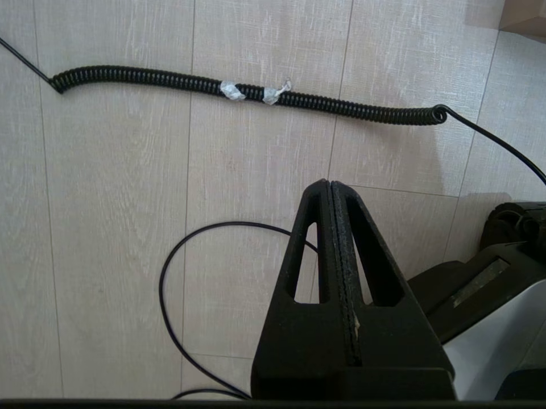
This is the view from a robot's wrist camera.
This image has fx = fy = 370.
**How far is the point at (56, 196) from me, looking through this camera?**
22.4 inches.

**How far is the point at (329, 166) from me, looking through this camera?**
21.3 inches.

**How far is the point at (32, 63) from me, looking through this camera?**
20.5 inches.

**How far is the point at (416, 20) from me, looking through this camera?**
19.2 inches.

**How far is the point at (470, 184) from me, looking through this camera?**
21.2 inches.

